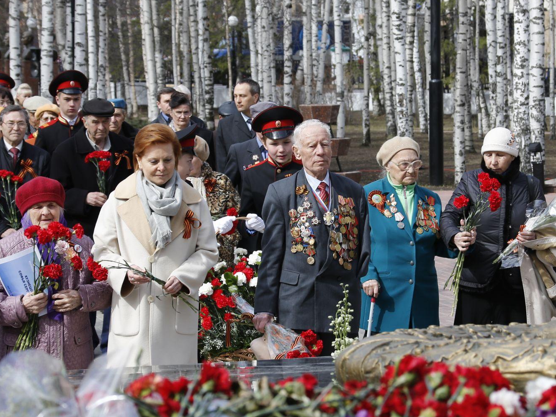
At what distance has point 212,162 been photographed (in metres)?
11.5

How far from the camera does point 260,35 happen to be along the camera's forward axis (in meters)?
23.2

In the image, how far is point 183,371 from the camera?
15.4 ft

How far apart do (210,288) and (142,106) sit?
148 feet

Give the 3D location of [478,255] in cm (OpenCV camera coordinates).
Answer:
(113, 27, 640)

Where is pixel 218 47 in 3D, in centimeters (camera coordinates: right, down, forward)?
(-230, -626, 4465)

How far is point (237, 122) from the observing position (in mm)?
9758

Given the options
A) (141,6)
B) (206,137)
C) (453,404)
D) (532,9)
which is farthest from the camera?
(141,6)

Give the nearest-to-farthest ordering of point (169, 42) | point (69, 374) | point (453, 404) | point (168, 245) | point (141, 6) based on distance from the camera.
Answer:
point (453, 404) < point (69, 374) < point (168, 245) < point (141, 6) < point (169, 42)

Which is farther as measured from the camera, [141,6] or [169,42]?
[169,42]

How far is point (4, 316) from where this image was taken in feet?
18.7

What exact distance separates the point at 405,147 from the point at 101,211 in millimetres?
1692

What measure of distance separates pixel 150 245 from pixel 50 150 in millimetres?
3124

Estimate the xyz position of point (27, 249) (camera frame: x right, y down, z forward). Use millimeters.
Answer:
(-1240, 203, 5747)

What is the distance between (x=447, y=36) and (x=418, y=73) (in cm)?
1050

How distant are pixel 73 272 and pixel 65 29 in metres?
26.5

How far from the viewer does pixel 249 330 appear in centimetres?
712

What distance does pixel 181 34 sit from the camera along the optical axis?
38.1 m

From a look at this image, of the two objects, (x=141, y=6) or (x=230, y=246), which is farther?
(x=141, y=6)

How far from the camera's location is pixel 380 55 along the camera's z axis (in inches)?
1218

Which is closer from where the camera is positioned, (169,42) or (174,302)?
(174,302)

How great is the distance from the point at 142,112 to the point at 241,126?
120 feet

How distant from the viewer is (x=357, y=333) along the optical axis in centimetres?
650
